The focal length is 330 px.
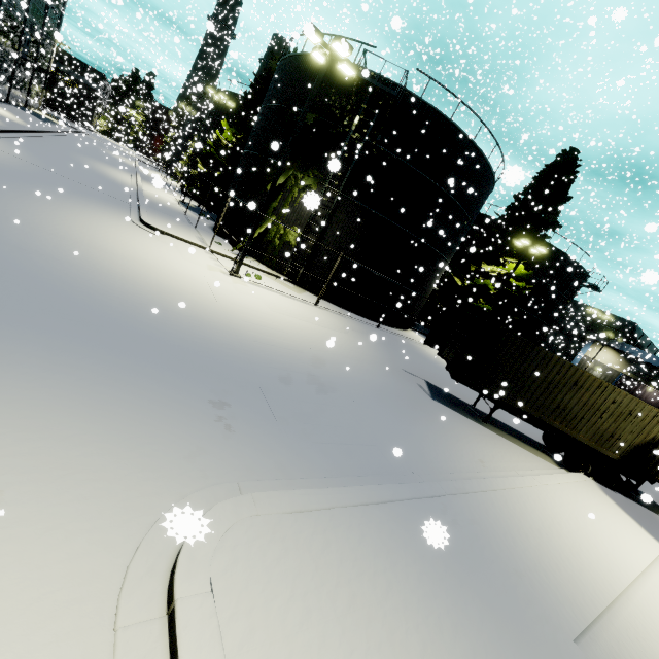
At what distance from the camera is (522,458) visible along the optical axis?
1188 centimetres

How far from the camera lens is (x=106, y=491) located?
3770mm

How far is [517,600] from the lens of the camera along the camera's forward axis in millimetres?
4961

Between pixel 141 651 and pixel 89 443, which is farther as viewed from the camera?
pixel 89 443

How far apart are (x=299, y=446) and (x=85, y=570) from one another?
11.9 feet

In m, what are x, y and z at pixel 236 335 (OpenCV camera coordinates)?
(-2.71, 0.16, 9.57)

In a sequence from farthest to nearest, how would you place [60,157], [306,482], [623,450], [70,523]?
[60,157] → [623,450] → [306,482] → [70,523]

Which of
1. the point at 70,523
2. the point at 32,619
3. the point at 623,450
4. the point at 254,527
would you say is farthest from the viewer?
the point at 623,450

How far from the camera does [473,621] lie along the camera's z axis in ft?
13.9

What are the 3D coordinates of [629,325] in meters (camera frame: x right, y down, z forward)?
(53.86, -0.65, 59.12)

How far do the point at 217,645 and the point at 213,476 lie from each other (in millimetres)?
2115

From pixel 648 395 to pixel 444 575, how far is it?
199 ft

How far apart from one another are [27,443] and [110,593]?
2.07 m

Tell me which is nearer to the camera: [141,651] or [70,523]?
[141,651]

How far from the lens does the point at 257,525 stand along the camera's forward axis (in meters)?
3.99

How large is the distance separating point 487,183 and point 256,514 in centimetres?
2476

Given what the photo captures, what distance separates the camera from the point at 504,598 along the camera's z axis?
16.0ft

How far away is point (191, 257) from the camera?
14703mm

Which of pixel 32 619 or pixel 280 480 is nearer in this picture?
pixel 32 619

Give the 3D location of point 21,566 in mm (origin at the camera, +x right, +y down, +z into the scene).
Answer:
(-2669, 2054, 2852)

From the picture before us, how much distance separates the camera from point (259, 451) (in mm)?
5605

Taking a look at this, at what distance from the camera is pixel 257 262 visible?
20812 mm

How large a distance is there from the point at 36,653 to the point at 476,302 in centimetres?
3057
